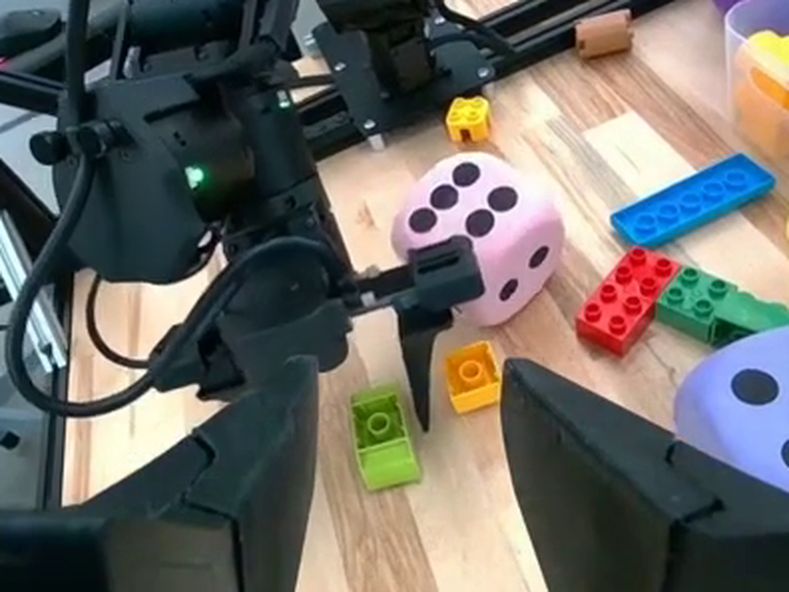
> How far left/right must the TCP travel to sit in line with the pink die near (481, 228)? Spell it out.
six centimetres right
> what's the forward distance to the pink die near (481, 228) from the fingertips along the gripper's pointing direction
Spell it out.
twenty-six centimetres
